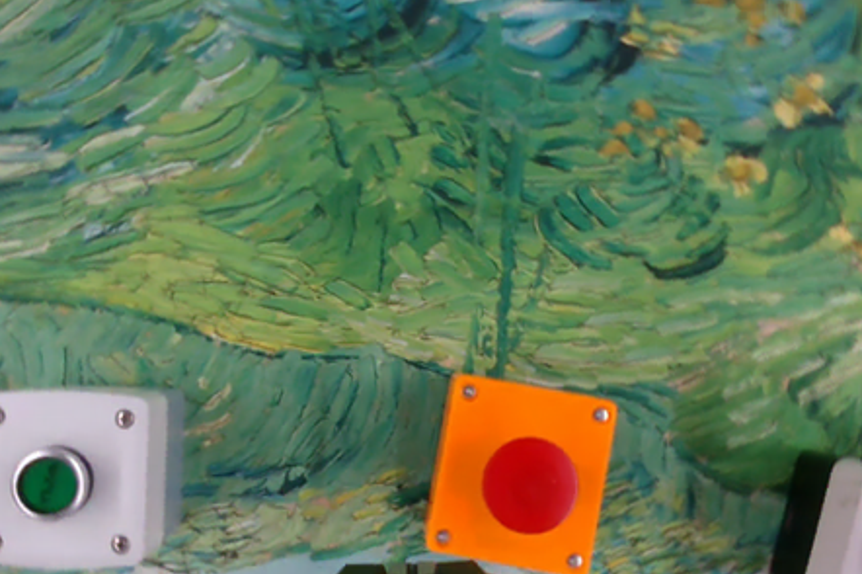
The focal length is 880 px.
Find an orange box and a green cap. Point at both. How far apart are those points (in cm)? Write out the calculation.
Orange box: pixel (525, 481), depth ~ 36.2 cm
Green cap: pixel (53, 485), depth ~ 36.0 cm
Gap across the image ~ 19.3 cm
Depth gap = 36.2 - 36.0 = 0.2 cm
Total distance = sqrt(gap across the image**2 + depth gap**2) = sqrt(19.3**2 + 0.2**2) = 19.3 cm
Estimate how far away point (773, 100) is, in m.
0.450
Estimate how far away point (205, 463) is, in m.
0.443
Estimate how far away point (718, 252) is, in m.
0.450
